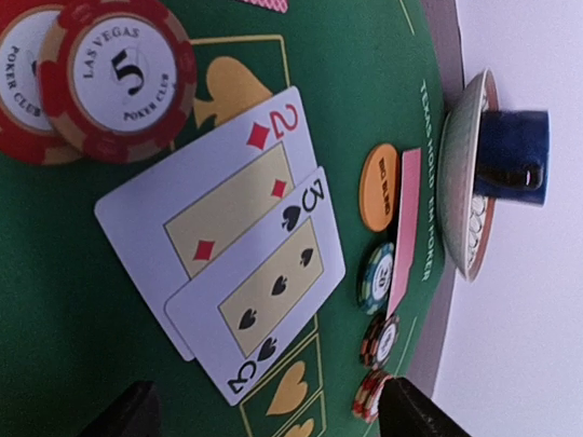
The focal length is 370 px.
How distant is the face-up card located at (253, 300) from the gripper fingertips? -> 46mm
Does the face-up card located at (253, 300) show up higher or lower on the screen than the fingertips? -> higher
